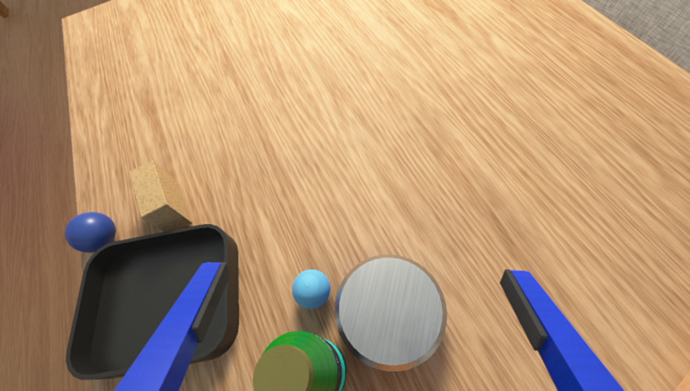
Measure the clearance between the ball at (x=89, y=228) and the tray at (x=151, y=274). 0.3 in
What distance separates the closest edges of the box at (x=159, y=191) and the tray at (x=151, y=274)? 0.3 in
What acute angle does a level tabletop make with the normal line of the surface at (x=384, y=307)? 90 deg
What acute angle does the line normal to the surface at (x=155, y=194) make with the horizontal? 90 deg
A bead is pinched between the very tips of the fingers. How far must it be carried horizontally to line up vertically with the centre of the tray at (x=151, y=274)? 7.5 in
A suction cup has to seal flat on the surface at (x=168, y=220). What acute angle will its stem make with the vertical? 90 deg
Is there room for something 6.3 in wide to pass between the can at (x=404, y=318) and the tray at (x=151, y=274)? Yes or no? No
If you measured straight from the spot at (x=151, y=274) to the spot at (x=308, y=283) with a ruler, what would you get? 6.4 in
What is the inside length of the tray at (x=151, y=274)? 5.0 in
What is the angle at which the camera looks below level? 62 deg
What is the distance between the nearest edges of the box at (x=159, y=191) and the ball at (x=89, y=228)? 1.6 in
